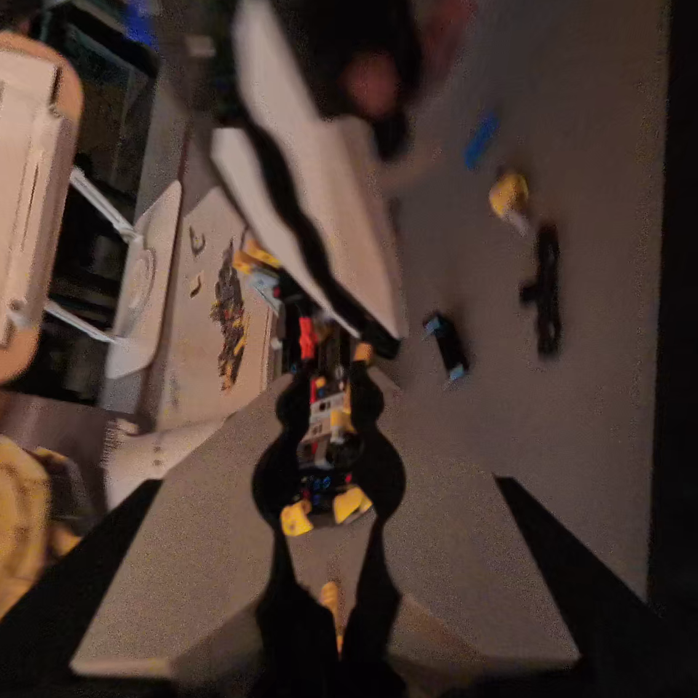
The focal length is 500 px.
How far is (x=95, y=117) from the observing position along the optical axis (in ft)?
13.52

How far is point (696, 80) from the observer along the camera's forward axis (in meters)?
0.18

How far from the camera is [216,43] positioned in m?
0.18

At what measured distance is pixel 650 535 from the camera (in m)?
0.15

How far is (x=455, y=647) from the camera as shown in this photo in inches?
2.36

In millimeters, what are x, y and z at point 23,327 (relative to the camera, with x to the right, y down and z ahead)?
(-303, -11, 460)

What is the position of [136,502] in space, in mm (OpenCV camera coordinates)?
(-39, 29, 85)

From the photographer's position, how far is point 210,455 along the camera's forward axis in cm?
9.8

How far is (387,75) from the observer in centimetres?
16.6

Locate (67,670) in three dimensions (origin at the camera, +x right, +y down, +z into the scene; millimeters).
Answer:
(-36, 42, 55)

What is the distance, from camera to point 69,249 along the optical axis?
2391mm

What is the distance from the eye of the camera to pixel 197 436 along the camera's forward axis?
33.7cm
